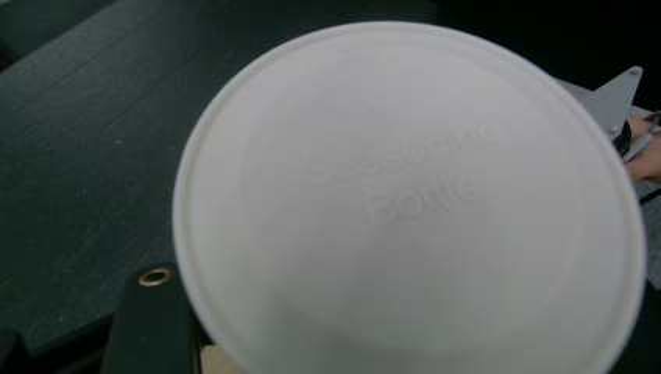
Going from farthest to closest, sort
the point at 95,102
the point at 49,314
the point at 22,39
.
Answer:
1. the point at 22,39
2. the point at 95,102
3. the point at 49,314

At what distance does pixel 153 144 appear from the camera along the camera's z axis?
434 millimetres

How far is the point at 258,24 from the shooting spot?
57.0cm

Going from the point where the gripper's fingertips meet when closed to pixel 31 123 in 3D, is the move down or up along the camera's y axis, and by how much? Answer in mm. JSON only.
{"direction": "up", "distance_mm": 91}

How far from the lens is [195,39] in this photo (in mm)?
542

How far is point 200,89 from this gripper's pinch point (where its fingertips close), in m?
0.45

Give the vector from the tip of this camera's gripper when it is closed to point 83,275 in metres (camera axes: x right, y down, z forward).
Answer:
(-0.265, 0.083, 0.233)

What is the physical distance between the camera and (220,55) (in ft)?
1.72

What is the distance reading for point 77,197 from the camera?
38.9 cm

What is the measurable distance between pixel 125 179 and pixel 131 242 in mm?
84

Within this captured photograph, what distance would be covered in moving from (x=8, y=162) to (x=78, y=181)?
0.301 ft

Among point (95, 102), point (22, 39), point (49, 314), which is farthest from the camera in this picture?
point (22, 39)

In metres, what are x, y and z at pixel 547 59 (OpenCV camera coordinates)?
(0.323, -0.190, 0.499)

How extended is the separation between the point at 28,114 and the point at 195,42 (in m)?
0.25

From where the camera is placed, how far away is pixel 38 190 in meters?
0.39

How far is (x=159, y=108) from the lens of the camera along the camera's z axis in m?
0.47

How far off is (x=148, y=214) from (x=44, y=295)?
120 millimetres

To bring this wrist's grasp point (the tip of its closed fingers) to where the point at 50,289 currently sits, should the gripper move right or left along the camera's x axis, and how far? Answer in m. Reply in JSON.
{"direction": "left", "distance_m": 0.290}

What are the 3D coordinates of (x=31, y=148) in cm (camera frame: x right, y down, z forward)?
(-37.3, -4.8, 41.8)

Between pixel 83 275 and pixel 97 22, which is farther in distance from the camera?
pixel 97 22

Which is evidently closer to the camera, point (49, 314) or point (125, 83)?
point (49, 314)

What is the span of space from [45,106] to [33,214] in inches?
6.76

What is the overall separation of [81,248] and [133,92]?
0.764ft

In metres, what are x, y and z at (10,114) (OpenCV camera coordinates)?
(-0.425, -0.097, 0.446)

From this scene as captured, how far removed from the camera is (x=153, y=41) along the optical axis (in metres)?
0.54

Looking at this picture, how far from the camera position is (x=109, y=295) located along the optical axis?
33.9 centimetres

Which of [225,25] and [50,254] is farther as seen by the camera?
[225,25]
